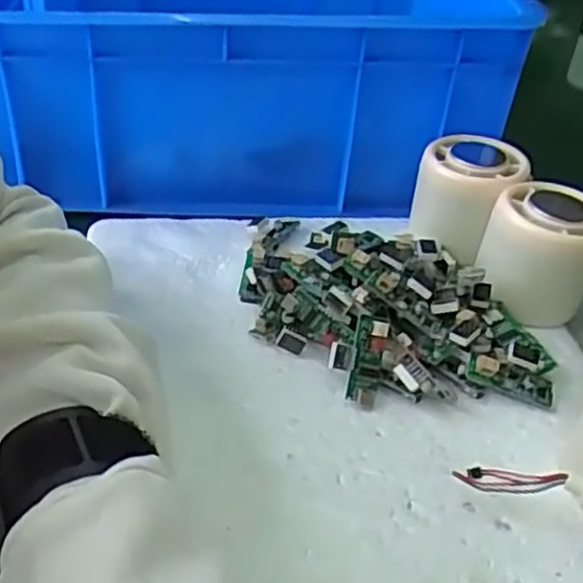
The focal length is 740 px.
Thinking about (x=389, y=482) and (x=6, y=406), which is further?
(x=389, y=482)

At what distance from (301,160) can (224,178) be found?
4.8 centimetres

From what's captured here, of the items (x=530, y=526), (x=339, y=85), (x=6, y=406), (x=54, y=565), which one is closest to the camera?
(x=54, y=565)

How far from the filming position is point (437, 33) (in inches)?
14.99

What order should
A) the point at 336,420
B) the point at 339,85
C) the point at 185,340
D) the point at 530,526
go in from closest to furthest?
the point at 530,526
the point at 336,420
the point at 185,340
the point at 339,85

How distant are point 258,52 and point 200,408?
19.3 cm

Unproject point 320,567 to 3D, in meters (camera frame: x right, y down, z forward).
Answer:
(0.009, 0.098, 0.266)

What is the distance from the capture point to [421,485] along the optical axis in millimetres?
299

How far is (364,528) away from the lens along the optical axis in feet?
0.93

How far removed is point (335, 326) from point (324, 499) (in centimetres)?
8.3

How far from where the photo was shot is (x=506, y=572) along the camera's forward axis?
0.902ft

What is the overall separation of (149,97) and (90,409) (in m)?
0.24

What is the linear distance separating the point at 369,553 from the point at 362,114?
27.7 centimetres

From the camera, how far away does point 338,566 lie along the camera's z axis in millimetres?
268

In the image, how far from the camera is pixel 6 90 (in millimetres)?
403

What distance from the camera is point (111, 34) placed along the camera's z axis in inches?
15.05

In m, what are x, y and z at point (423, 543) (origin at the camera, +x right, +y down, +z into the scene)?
(0.048, 0.093, 0.283)

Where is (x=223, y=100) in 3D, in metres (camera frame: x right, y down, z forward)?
(-0.039, -0.108, 0.418)

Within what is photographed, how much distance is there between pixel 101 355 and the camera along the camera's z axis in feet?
0.82

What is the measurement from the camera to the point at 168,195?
1.512ft

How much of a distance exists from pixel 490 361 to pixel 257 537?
0.13 meters

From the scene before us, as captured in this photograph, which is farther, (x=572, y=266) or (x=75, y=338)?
(x=572, y=266)

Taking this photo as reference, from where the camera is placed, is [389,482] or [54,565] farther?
[389,482]
